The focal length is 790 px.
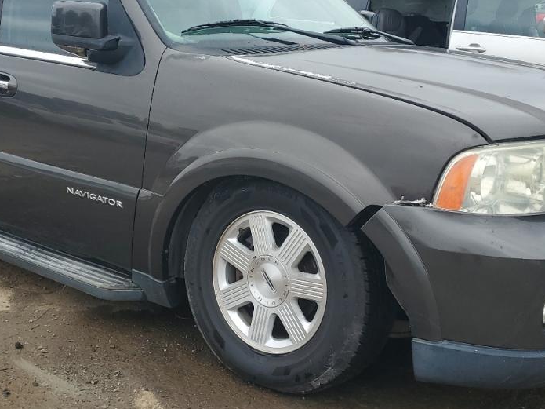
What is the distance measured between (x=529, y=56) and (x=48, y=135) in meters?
4.96

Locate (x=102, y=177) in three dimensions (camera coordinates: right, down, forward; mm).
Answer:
(-739, -119, 3392)

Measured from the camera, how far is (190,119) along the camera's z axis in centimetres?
311

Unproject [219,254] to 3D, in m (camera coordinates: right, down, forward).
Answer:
(-0.21, 0.20, 3.12)

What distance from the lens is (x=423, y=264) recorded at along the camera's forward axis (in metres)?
2.61

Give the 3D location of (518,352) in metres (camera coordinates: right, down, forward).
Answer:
(0.81, 0.49, 2.65)

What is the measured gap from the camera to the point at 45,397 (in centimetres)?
305

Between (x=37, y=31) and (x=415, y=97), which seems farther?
(x=37, y=31)

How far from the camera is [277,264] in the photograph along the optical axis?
2.96 meters

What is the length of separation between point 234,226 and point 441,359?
91 centimetres

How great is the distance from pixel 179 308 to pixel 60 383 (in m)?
0.90

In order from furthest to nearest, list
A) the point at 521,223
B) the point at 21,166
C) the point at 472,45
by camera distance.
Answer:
the point at 472,45 → the point at 21,166 → the point at 521,223

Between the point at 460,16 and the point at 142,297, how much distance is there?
5081 millimetres

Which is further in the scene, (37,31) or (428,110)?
(37,31)

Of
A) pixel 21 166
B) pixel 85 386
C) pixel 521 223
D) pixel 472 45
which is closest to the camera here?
pixel 521 223

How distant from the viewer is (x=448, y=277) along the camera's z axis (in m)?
2.59

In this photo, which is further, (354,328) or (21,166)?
(21,166)

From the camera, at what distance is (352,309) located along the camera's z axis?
279cm

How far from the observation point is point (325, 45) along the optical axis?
11.8 feet

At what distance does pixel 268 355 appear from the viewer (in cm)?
305

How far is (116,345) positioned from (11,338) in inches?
19.4

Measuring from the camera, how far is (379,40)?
4.03 m

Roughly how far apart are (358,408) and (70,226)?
1523 millimetres
